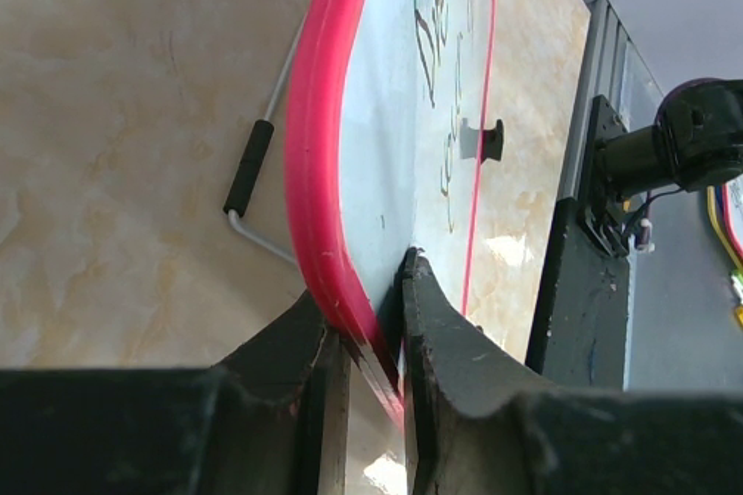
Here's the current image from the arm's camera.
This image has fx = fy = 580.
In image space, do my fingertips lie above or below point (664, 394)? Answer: Above.
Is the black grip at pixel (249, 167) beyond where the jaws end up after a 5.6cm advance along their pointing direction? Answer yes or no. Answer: Yes.
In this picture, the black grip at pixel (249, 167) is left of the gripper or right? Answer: Left.
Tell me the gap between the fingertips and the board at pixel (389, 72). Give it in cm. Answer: 5.8cm.
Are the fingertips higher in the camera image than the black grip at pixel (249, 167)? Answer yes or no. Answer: No.
